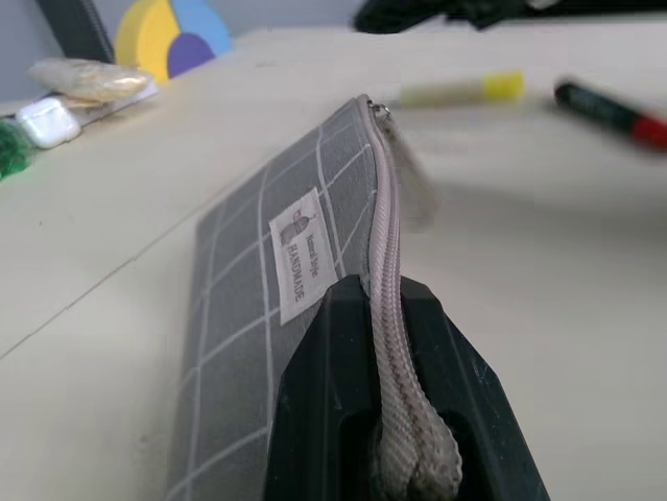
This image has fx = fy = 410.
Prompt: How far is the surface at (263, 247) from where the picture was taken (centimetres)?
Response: 17.2 cm

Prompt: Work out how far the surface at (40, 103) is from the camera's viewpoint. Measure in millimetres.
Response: 433 mm

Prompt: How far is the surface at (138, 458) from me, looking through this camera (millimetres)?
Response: 154 mm

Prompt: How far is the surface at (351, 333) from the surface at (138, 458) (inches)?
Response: 5.2 in

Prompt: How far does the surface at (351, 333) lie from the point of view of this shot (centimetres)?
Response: 6.8 cm

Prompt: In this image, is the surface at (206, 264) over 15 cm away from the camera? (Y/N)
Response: Y

